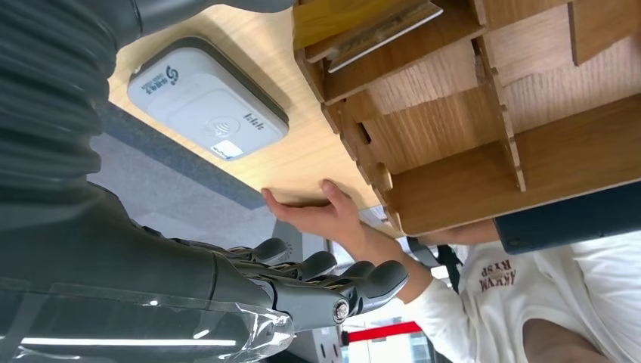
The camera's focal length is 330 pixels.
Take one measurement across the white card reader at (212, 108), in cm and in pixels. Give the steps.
True size ≈ 12.4 cm
Endpoints: (154, 56), (257, 149)
Size in pixels = sqrt((257 - 154)^2 + (149 - 56)^2) = 139 px
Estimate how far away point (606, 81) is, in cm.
22.7
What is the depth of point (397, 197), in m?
0.296
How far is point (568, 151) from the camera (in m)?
0.239
